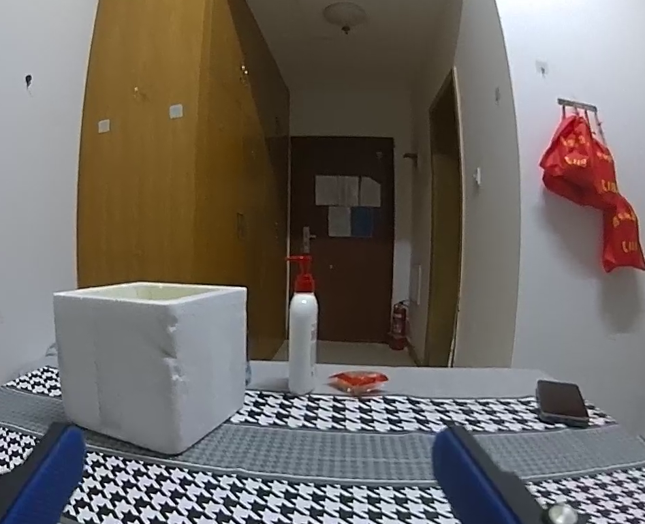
Question: Would the spot at pixel (511,219) be farther from the viewpoint than the spot at pixel (90,298)? (yes/no)
Answer: Yes

Question: What is the Euclidean distance between the spot at pixel (90,298) and the spot at pixel (80,159), in feet?
Answer: Approx. 5 feet

Question: Along the camera's viewing axis, how much farther is the spot at pixel (11,248) than the spot at pixel (27,480), in feet?
Answer: Approx. 4 feet

Question: Please tell me the depth of the spot at pixel (80,159) as seen from the camera. Give it in feet.
Answer: Approx. 5 feet

Question: Distance of the spot at pixel (27,16) from camera < 2 feet? (yes/no)
Answer: No

Question: Please tell me the depth of the spot at pixel (520,181) as seen from the camera. Give it in feet.
Answer: Approx. 5 feet

Question: how far the spot at pixel (27,480) from the spot at pixel (27,16)
Give it in feet.
Answer: Approx. 6 feet

